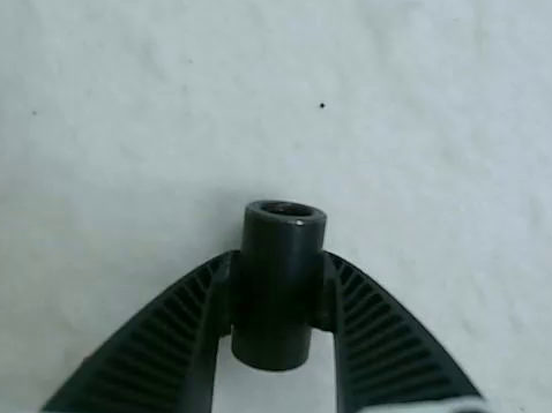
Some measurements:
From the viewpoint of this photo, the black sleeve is 12 centimeters away.
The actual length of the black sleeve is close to 4 centimeters.
